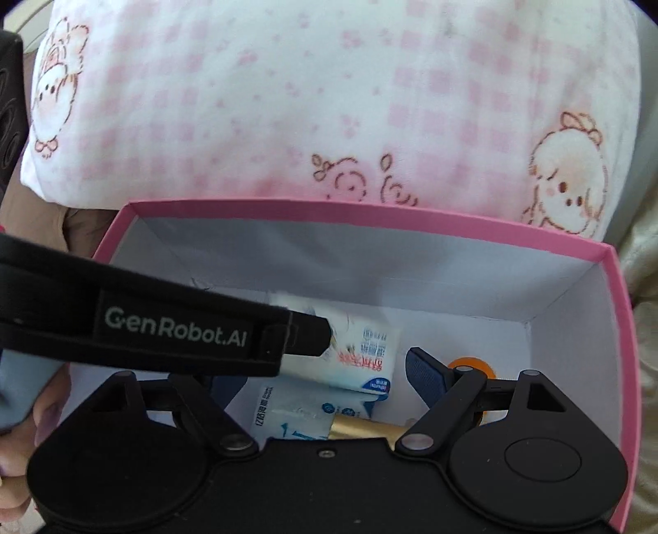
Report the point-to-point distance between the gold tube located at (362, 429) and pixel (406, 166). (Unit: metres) 0.166 m.
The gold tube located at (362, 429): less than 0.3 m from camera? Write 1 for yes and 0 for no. 1
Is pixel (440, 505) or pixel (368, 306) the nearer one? Pixel (440, 505).
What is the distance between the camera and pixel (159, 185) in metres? 0.222 m.
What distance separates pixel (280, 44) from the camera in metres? 0.164 m.
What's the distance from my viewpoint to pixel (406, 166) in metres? 0.187 m.
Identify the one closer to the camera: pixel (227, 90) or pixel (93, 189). Pixel (227, 90).
